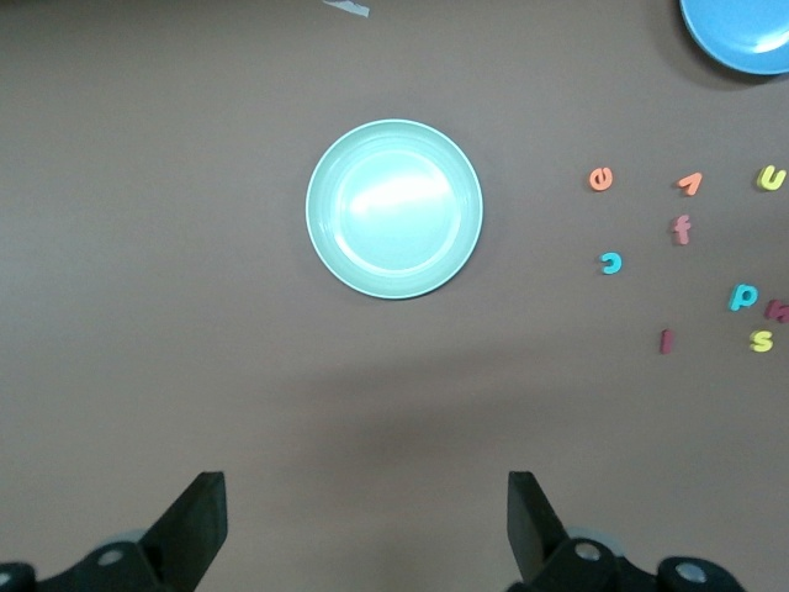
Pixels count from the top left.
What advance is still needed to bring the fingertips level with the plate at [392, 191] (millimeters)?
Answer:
398 millimeters
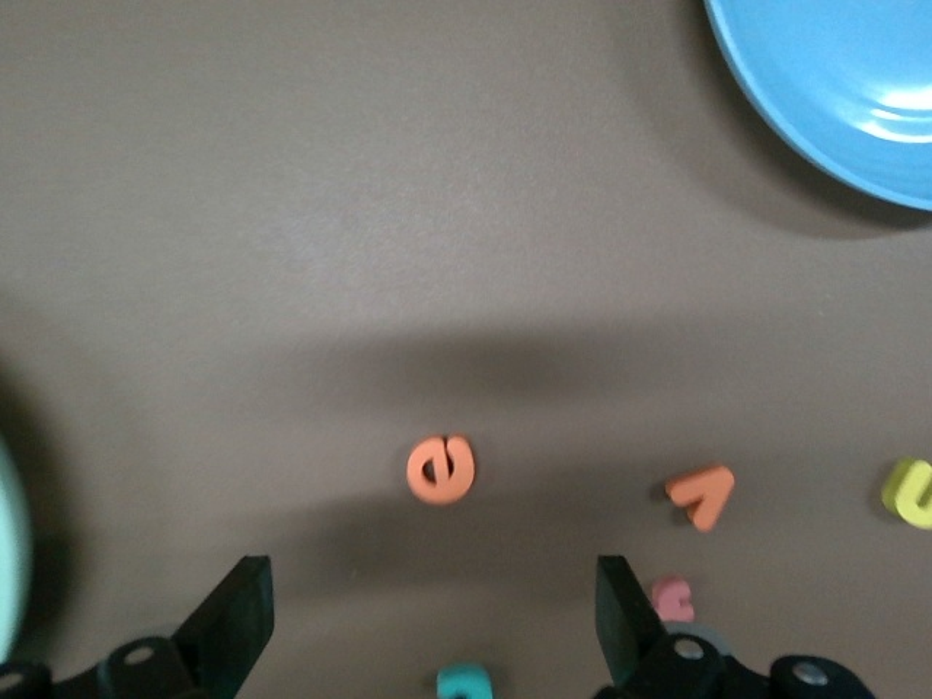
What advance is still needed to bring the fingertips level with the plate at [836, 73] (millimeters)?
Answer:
59 millimeters
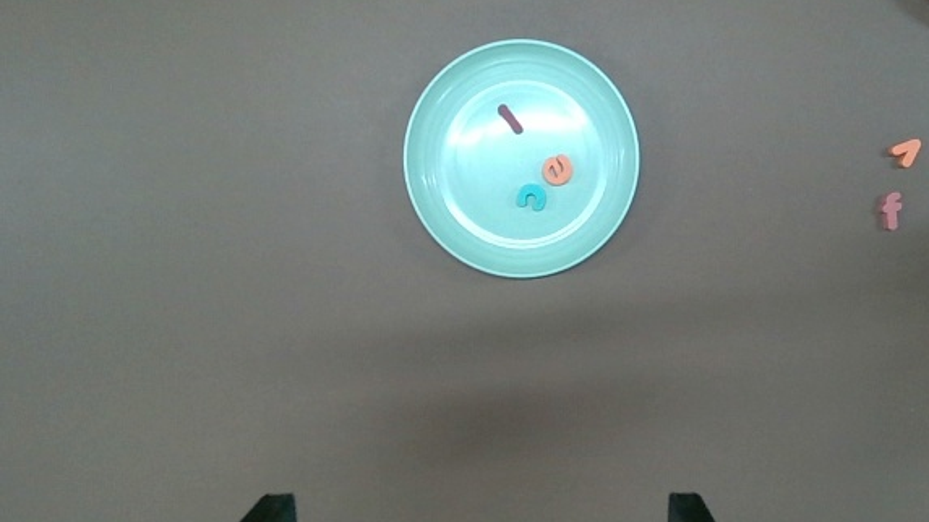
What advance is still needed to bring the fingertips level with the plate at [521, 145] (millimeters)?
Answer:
392 millimeters
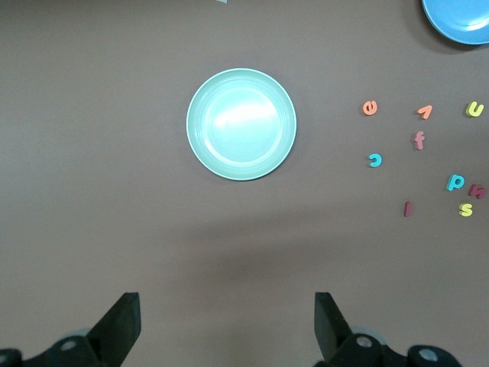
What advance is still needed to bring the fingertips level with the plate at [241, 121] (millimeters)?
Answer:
397 millimeters
